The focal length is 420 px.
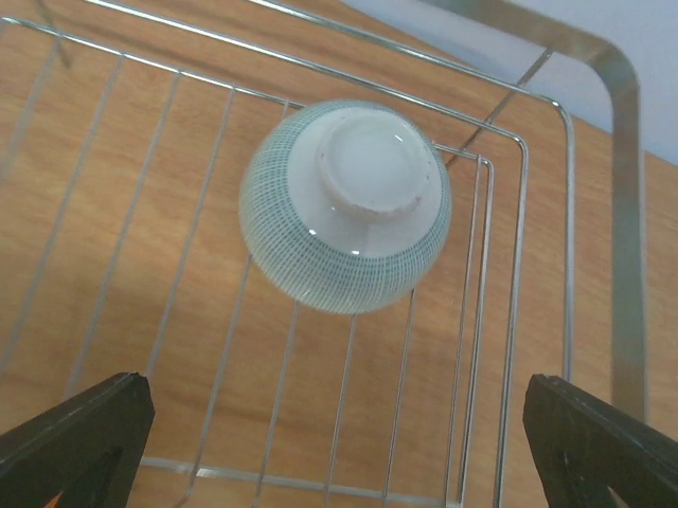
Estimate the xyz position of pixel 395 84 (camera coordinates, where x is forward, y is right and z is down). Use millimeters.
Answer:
(281, 40, -113)

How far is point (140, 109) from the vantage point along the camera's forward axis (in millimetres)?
237

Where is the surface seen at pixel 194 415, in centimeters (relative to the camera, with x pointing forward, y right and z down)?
(20.9, -7.1, 8.3)

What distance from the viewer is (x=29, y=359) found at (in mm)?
199

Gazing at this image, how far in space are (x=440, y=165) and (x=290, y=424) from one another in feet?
0.498

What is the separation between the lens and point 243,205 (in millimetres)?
192

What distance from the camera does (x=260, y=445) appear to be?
0.213 metres

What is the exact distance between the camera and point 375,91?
0.275m

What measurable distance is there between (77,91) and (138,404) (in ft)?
0.700

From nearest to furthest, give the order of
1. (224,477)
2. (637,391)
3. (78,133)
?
(637,391)
(224,477)
(78,133)

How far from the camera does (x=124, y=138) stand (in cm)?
23.2

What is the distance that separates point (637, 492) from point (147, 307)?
210 millimetres

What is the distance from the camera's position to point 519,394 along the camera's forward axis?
25.1 cm

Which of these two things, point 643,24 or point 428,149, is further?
point 643,24

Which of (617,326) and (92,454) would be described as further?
(617,326)

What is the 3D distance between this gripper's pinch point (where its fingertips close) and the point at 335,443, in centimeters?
14.0

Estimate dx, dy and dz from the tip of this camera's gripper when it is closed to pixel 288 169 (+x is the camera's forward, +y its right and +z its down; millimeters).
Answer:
(78, -20, -68)

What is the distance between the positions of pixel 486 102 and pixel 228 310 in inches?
8.93

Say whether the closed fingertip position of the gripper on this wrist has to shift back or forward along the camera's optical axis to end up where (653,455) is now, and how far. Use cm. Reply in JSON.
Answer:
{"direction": "back", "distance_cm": 3.7}

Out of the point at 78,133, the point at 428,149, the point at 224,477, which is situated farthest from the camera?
the point at 78,133

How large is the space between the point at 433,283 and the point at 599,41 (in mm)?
145

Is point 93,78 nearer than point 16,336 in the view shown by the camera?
No

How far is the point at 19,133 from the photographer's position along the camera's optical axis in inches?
8.66

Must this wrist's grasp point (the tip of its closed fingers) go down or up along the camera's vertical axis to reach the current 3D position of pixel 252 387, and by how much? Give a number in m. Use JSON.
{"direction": "down", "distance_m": 0.038}

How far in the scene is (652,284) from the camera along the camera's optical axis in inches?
11.64

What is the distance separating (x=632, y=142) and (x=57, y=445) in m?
0.213

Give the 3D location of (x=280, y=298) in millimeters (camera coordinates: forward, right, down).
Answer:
(231, -31, 27)
